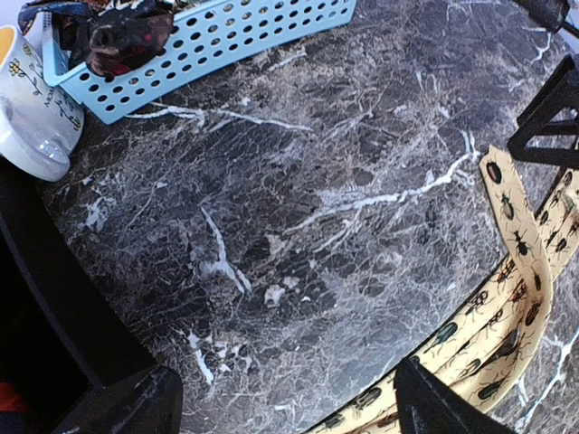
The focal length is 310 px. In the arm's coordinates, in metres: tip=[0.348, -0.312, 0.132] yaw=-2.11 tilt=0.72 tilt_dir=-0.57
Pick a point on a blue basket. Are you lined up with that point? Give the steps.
Blue basket: at (218, 33)
Going straight down, the gripper lands at: (283, 345)
Error right in the image ≈ -0.050 m
Error up in the image ≈ 0.228 m
Image right, in the arm's axes = (cos(yaw), sin(yaw)) = (cos(-2.11), sin(-2.11)) = (-0.513, -0.858)
Image up, in the arm's axes = (-sin(yaw), cos(yaw)) = (0.858, -0.513)
Move = error right × image right + error up × image up = -0.050 × (-0.513, -0.858) + 0.228 × (0.858, -0.513) = (0.221, -0.074) m
New position = tip + move = (0.348, -0.312) + (0.221, -0.074) = (0.569, -0.386) m
Length of the move = √(0.221² + (-0.074)²) = 0.233 m
Lined up (within 0.02 m)? 0.233 ≥ 0.02, so no
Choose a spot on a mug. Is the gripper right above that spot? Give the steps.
Mug: at (41, 117)
Going straight down, the gripper lands at: (283, 345)
Error right in the image ≈ -0.187 m
Error up in the image ≈ 0.154 m
Image right, in the arm's axes = (cos(yaw), sin(yaw)) = (cos(-2.11), sin(-2.11)) = (-0.513, -0.858)
Image up, in the arm's axes = (-sin(yaw), cos(yaw)) = (0.858, -0.513)
Move = error right × image right + error up × image up = -0.187 × (-0.513, -0.858) + 0.154 × (0.858, -0.513) = (0.228, 0.081) m
New position = tip + move = (0.348, -0.312) + (0.228, 0.081) = (0.576, -0.231) m
Length of the move = √(0.228² + 0.081²) = 0.242 m
Lined up (within 0.02 m)? 0.242 ≥ 0.02, so no
